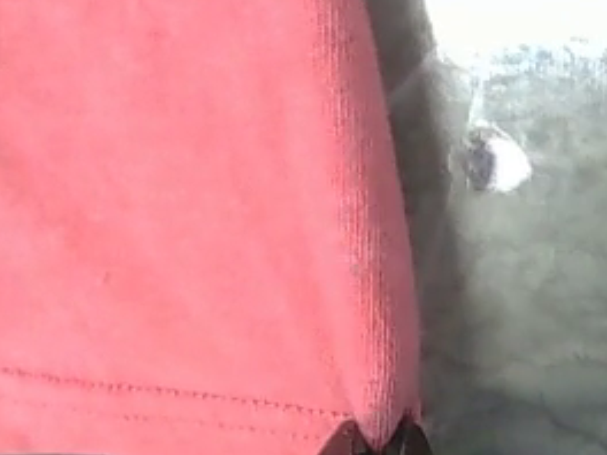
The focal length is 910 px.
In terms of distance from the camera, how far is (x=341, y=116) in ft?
0.389

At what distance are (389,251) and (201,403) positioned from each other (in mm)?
57

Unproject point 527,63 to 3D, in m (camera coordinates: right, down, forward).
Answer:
(0.028, -0.020, 0.111)

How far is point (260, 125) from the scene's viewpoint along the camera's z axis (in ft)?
0.426

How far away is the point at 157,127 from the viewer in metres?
0.143

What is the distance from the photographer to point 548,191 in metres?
0.117

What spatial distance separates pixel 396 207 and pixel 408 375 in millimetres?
25

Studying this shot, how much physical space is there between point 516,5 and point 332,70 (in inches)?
0.94

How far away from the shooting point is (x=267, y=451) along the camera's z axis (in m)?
0.160

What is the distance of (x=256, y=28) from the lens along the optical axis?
123 millimetres

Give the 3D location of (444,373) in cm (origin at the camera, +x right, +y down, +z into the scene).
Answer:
(2.2, 2.3, 14.0)

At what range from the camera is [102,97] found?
14.7cm

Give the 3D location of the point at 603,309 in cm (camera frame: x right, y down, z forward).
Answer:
(4.1, 1.1, 12.0)

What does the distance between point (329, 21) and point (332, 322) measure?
0.043 meters

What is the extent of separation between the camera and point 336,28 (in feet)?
0.378

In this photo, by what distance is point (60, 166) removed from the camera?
158 mm
